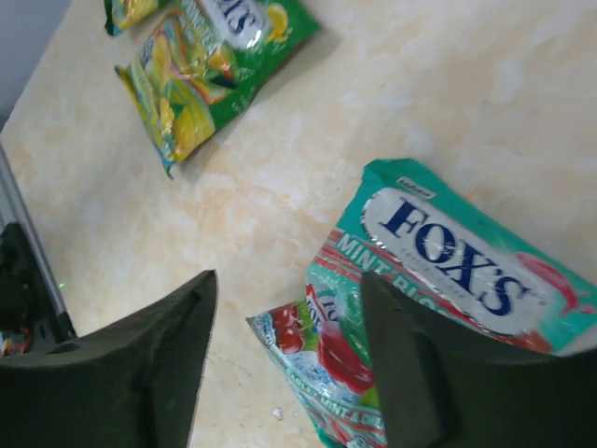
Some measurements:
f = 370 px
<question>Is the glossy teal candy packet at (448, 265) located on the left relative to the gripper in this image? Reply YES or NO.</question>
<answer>NO.</answer>
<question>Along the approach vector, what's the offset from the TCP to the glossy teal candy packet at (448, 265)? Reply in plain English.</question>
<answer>Along the gripper's pointing direction, the glossy teal candy packet at (448, 265) lies ahead of the fingertips by 0.8in.</answer>
